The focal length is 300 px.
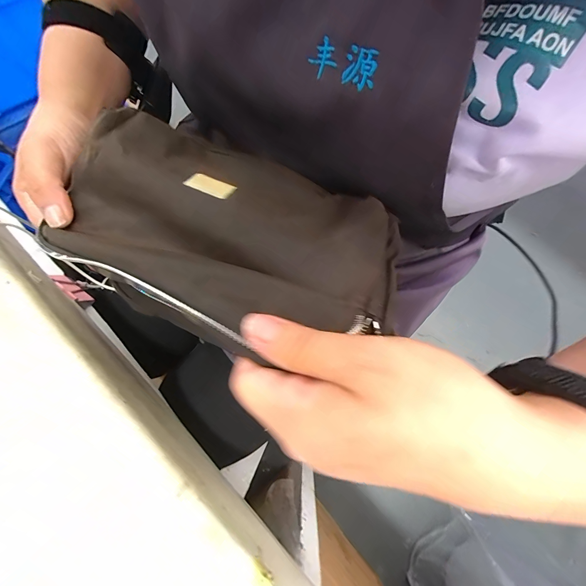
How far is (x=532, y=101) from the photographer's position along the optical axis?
12.0 cm

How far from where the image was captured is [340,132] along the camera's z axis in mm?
169

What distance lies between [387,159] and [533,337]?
11.46 inches

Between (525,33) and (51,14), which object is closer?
(525,33)

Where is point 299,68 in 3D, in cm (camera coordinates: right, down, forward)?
(0.3, -12.1, 16.1)

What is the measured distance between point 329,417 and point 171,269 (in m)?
0.117

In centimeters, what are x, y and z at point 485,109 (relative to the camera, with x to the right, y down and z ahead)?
(8.4, -8.0, 13.0)

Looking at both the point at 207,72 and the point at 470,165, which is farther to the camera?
the point at 207,72

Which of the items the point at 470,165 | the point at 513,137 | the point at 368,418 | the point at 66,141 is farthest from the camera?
the point at 66,141

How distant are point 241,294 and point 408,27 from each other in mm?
141

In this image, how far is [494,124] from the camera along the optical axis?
0.434 feet

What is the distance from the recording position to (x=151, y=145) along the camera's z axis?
0.208 metres

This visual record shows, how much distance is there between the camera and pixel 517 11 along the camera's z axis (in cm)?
11.6

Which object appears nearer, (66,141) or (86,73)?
(66,141)

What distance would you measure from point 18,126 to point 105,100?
89.5 centimetres

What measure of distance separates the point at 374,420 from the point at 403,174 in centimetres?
13.5

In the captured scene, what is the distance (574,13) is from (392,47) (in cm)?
6.3

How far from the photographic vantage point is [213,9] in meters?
0.165

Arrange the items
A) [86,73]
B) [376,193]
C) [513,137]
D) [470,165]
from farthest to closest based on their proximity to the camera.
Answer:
[86,73] → [376,193] → [470,165] → [513,137]

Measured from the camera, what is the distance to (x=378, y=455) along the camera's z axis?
102mm

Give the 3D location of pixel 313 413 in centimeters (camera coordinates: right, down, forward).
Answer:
(0.8, 4.6, 11.3)

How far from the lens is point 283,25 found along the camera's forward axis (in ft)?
0.504

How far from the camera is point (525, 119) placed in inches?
4.88
